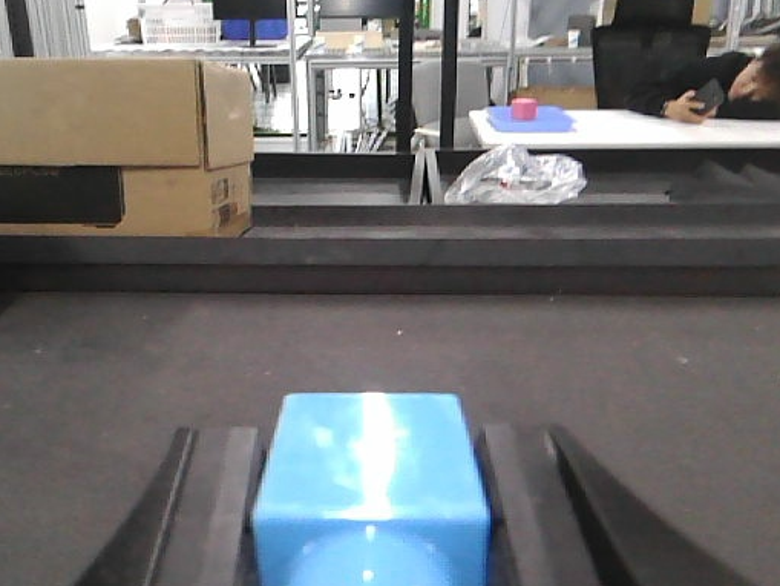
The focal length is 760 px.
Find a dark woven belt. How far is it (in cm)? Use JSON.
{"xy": [382, 348], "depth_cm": 81.9}
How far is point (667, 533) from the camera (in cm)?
8.6
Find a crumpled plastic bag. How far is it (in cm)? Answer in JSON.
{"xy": [518, 172], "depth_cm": 167.1}
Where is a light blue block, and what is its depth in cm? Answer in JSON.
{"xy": [370, 470], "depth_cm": 9.8}
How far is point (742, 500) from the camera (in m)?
0.58
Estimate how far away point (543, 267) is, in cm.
93.7
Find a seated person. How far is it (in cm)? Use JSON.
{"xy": [742, 83], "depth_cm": 226.2}
